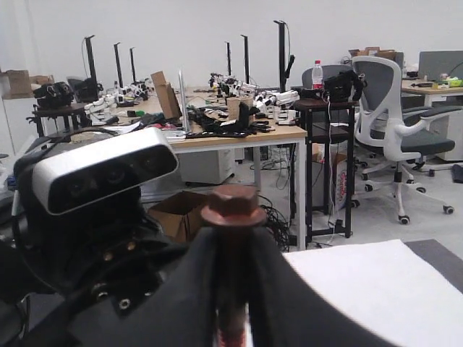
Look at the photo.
> Looking at the rusty bolt near (232, 206), how wide is it?
~1.7 centimeters
> Give me the range from the camera to the cardboard box near (166, 94).
~215.3 centimeters
> Give the depth of the rusty bolt near (232, 206) relative to the camera.
~10.7 centimeters
